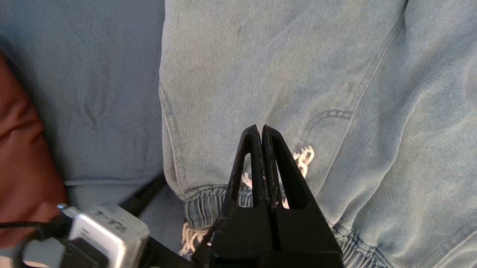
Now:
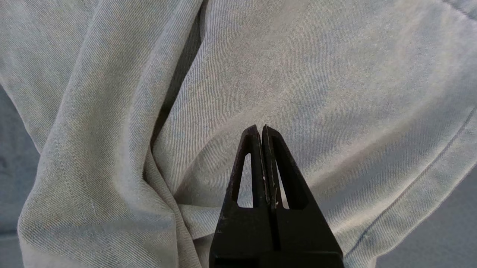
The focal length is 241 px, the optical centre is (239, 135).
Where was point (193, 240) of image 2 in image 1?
hidden
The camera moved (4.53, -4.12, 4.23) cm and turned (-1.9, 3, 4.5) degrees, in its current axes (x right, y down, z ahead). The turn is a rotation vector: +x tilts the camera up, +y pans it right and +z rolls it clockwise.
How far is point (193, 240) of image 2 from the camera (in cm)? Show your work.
In image 1: hidden, so can't triangulate
Estimated depth ~ 17.9 cm
